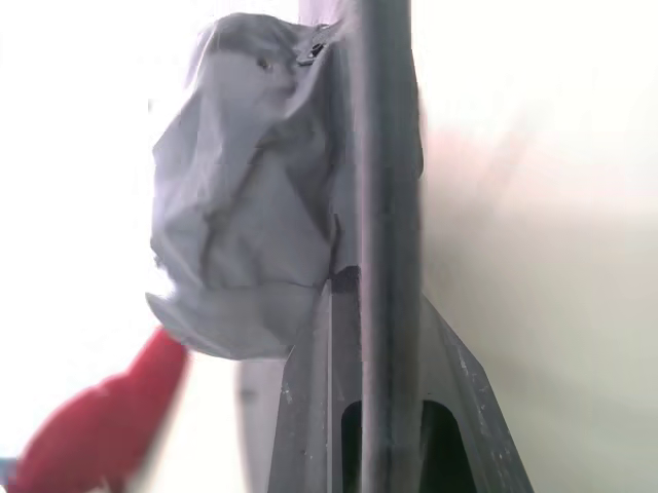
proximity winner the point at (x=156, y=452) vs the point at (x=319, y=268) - The point at (x=319, y=268).
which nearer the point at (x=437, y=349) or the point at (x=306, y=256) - The point at (x=437, y=349).
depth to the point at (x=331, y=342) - 6.9 cm.
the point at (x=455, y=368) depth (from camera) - 6.6 cm.
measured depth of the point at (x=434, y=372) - 6.5 cm.
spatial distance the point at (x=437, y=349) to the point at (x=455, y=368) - 0.4 cm.
